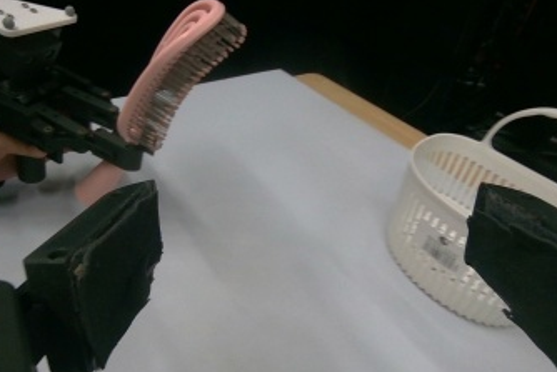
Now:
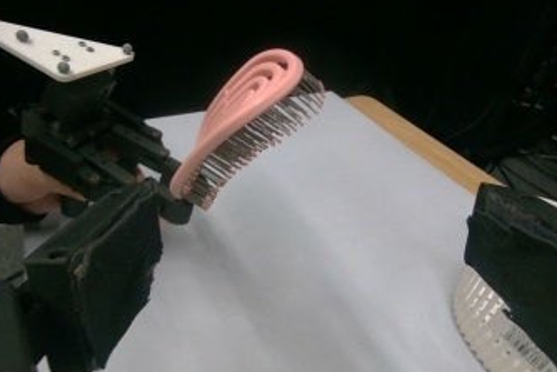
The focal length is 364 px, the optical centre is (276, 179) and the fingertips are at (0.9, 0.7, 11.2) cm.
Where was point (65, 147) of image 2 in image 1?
[17, 103]
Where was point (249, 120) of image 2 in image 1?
[182, 49]
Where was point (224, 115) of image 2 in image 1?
[159, 53]
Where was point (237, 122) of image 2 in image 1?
[169, 53]
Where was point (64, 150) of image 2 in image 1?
[16, 106]
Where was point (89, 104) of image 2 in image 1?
[37, 63]
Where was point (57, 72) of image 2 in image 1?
[2, 27]
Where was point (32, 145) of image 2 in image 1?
out of view
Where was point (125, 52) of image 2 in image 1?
[68, 14]
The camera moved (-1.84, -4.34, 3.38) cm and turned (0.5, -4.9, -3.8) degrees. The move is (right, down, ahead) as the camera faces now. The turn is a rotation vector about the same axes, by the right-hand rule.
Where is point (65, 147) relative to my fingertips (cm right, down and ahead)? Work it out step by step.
Match in image 1: (17, 103)
Lens distortion: small
Corrected for the turn = (17, 103) rotated by (-0.5, 4.9, 3.8) degrees = (67, 95)
Shift in y = 95 - 147 = -52 px
Pixels from centre = 95 - 179 = -84 px
Depth = (focal length · move down - pixels from centre · move ahead) / shift = (364 · (-4.34) - (-84) · 3.38) / (-52) = (-1579.76 - (-283.92)) / (-52) = -1295.84 / (-52) = 24.9 cm
Right of the camera = (x - centre x) · depth / focal length = (65 - 276) · 24.9 / 364 = -14.4 cm
Down from the camera = (y - centre y) · depth / focal length = (147 - 179) · 24.9 / 364 = -2.2 cm
From the fingertips = (right, down, depth) - fingertips = (-14.4, -2.2, 24.9) - (0.9, 0.7, 11.2) = (-15.3, -2.9, 13.7) cm
If I closed now, would that point be between the fingertips? no
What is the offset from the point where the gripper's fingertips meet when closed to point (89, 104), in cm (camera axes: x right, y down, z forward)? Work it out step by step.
Match in image 1: (37, 63)
Lens distortion: small
Corrected for the turn = (37, 63) rotated by (-0.5, 4.9, 3.8) degrees = (87, 58)
Shift in y = 58 - 104 = -46 px
Pixels from centre = 58 - 179 = -121 px
Depth = (focal length · move down - pixels from centre · move ahead) / shift = (364 · (-4.34) - (-121) · 3.38) / (-46) = (-1579.76 - (-408.98)) / (-46) = -1170.78 / (-46) = 25.5 cm
Right of the camera ≈ -13.3 cm
Down from the camera ≈ -5.3 cm
From the fingertips = (right, down, depth) - fingertips = (-13.3, -5.3, 25.5) - (0.9, 0.7, 11.2) = (-14.2, -6.0, 14.3) cm
If I closed now, would that point be between the fingertips? no
